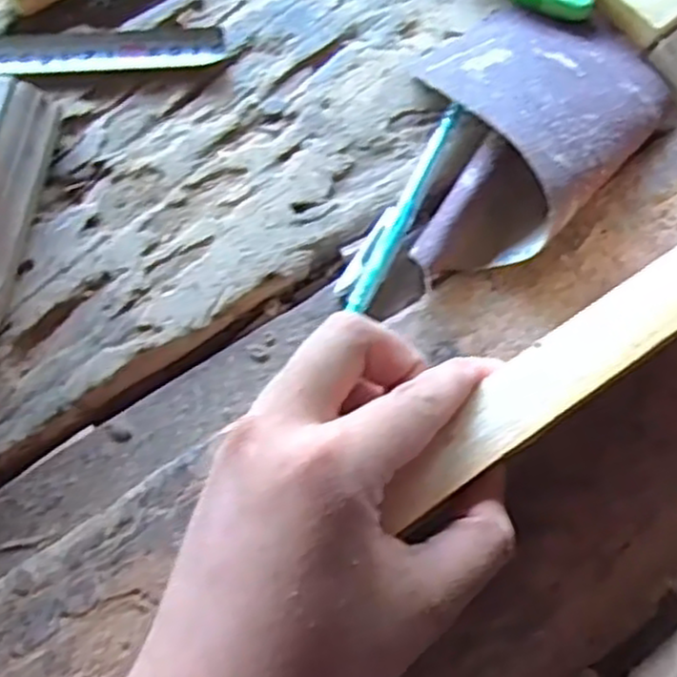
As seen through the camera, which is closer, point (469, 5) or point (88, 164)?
point (88, 164)

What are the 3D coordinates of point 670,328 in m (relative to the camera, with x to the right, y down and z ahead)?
(0.115, -0.004, 0.259)

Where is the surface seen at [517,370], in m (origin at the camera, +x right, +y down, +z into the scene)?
(0.060, 0.011, 0.252)

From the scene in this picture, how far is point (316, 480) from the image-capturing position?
199mm

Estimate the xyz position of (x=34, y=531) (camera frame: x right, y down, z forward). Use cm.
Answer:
(-11.0, 7.0, 27.3)

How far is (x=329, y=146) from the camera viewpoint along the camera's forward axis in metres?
0.32

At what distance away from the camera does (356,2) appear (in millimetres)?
353

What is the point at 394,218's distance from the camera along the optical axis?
31.0 cm

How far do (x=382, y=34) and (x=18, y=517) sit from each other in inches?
10.27

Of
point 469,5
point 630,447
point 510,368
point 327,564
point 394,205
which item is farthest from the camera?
point 469,5

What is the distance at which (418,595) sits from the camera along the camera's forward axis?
216 millimetres

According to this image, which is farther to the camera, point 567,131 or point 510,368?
point 567,131

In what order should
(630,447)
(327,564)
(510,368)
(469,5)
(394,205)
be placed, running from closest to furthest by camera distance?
(327,564)
(510,368)
(630,447)
(394,205)
(469,5)

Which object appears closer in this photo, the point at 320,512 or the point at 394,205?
the point at 320,512

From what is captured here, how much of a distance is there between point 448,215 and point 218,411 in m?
0.12

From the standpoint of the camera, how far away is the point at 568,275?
30.8 centimetres

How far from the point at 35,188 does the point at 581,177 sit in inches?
8.84

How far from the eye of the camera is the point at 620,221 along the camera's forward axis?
1.042 ft

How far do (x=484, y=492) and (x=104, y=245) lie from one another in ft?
0.59

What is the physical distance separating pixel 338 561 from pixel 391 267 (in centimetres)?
14.3

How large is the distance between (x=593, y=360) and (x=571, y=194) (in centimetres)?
7.2

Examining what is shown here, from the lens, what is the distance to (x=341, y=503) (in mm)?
199

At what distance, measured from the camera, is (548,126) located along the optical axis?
296 millimetres
